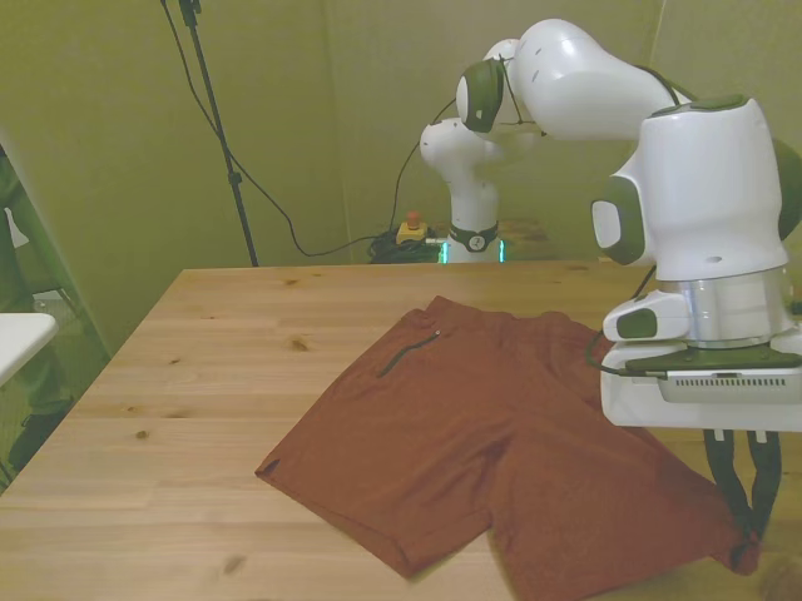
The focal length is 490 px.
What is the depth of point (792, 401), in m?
0.350
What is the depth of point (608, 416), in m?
0.427
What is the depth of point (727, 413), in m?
0.375
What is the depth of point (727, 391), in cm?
37.2
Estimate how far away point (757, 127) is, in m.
0.331
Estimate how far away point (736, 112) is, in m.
0.332
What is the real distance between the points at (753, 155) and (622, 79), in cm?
25.4
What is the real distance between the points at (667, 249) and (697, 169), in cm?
6.1
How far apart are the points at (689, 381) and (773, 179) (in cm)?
15.7
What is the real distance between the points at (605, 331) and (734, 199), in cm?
13.1
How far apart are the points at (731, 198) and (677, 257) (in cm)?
5.2
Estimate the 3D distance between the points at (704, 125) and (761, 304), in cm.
12.8
